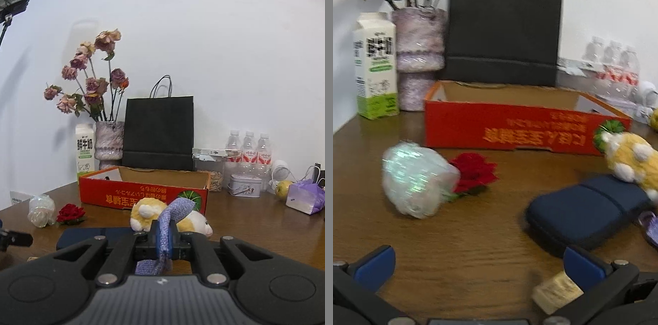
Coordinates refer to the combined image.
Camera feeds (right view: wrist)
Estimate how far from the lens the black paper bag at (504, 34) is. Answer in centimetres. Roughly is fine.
55 centimetres.
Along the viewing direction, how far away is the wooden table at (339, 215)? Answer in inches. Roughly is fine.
9 inches.
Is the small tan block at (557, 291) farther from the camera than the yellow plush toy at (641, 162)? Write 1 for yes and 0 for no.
0
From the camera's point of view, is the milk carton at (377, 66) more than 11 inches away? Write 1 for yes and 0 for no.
1
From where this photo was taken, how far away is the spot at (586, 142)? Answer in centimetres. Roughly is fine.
40 centimetres.
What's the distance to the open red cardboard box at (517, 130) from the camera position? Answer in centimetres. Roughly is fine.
38 centimetres.
